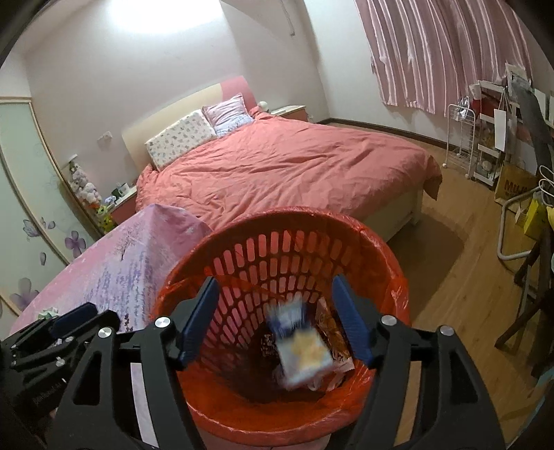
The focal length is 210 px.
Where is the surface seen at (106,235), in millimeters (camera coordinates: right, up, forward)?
(-437, -26, 419)

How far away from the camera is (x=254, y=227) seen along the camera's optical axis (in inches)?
11.89

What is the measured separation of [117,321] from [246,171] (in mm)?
1020

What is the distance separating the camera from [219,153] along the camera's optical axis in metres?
1.526

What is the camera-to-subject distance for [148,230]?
35.3 centimetres

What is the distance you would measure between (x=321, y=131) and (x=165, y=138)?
1.448 metres

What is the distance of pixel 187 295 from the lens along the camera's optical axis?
0.255m

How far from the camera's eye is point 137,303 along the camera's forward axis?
0.699 ft

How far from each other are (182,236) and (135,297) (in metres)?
0.274

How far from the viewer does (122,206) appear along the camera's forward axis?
1660mm

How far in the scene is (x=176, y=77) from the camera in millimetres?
1649

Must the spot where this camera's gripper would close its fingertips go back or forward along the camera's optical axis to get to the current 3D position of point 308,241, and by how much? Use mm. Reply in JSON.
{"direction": "forward", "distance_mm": 164}

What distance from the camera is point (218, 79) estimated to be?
1.872 m

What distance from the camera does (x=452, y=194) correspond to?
1100 millimetres

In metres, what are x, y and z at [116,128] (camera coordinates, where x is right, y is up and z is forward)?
(-1.652, 0.989, 1.564)

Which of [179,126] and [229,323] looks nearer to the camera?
[229,323]

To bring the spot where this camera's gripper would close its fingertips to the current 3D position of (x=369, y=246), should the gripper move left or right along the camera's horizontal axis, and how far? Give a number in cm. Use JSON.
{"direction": "right", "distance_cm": 9.0}

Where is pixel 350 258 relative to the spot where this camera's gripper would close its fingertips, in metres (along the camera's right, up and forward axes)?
(0.088, -0.003, 0.118)

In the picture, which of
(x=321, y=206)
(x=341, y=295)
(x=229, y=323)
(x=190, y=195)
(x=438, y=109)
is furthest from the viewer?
(x=438, y=109)

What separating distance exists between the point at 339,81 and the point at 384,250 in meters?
2.830

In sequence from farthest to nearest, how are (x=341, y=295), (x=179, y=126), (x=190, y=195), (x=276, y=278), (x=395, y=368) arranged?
1. (x=179, y=126)
2. (x=190, y=195)
3. (x=276, y=278)
4. (x=341, y=295)
5. (x=395, y=368)

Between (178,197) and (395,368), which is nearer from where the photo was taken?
(395,368)

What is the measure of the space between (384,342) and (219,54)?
2625 mm

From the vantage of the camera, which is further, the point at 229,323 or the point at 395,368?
the point at 229,323

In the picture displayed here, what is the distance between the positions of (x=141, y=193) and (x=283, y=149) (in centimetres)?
112.2

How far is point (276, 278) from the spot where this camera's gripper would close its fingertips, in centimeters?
22.5

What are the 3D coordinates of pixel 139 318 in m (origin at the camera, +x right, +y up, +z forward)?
(-0.161, -0.108, 0.194)
